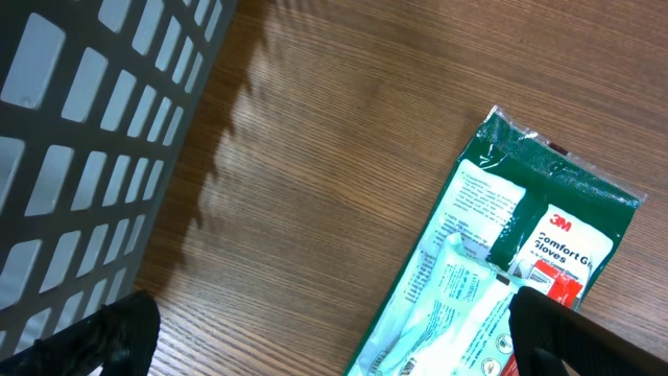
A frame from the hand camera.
* **pixel <529, 95> distance from viewpoint (inches):** 10.6
* **camera-to-pixel <70, 117> distance (inches):** 4.8
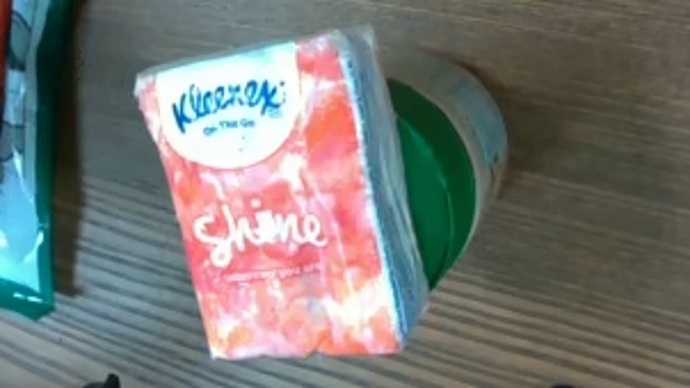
* **pixel <28, 78> distance from viewpoint (inches):** 11.9
* **camera-to-pixel <337, 311> distance (inches):** 6.7
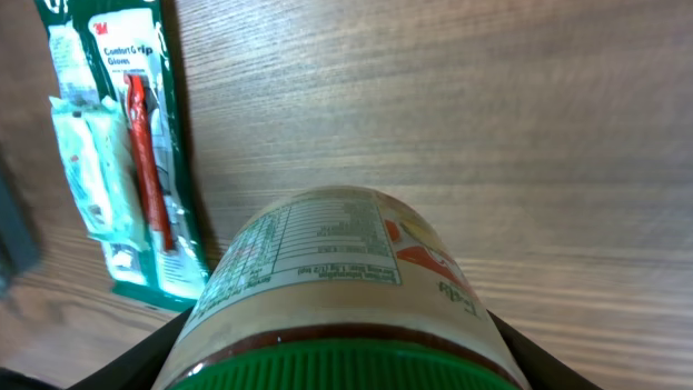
* **pixel <681, 68> distance from viewpoint (inches):** 6.0
* **camera-to-pixel <347, 145> distance (inches):** 8.9
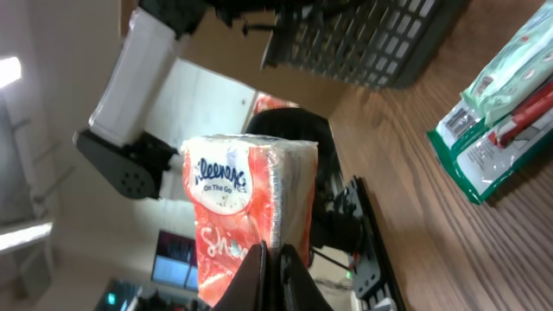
* **pixel <289, 120> distance from viewpoint (inches):** 64.2
* **camera-to-pixel <282, 129> distance (inches):** 65.4
